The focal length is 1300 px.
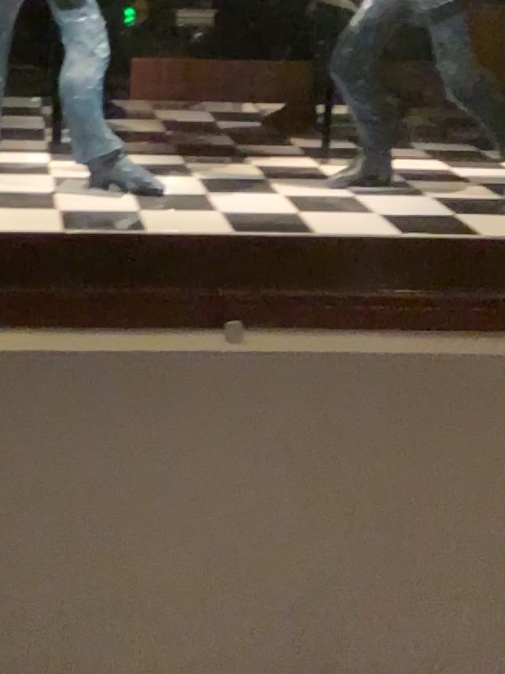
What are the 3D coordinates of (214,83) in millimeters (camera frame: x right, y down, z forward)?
(-109, -746, 3811)

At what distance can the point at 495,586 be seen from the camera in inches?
96.5

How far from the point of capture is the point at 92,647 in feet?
7.70

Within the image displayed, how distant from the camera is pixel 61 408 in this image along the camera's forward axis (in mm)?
2181

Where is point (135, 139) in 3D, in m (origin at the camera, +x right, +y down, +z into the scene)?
(-0.30, -0.50, 3.27)

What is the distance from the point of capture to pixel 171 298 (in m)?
2.28

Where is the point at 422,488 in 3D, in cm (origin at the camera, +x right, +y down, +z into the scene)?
(29, 26, 236)

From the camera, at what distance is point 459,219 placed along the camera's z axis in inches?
95.8

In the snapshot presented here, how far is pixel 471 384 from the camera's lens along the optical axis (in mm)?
2304

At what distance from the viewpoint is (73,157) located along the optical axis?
8.23 feet

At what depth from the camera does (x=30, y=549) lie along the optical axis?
7.41ft

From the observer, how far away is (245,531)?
232cm
